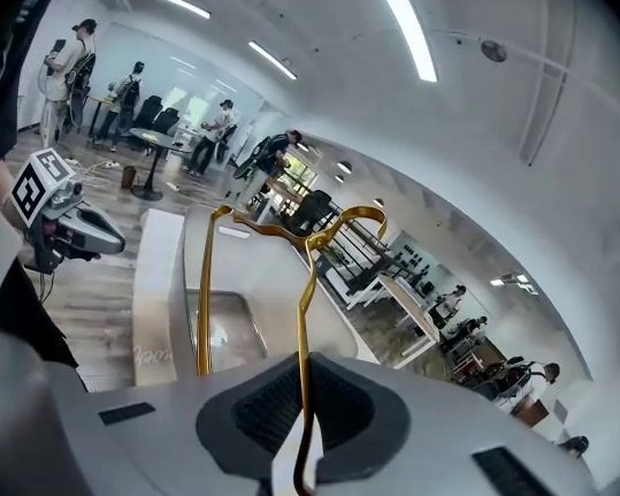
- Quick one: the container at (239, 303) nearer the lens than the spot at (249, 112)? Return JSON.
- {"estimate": true}
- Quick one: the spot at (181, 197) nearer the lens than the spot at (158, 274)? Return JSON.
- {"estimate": false}
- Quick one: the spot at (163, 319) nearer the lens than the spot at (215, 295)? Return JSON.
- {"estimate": true}
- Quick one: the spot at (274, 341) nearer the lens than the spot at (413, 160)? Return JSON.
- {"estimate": true}
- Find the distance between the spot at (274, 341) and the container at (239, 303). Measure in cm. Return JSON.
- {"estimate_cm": 15.3}
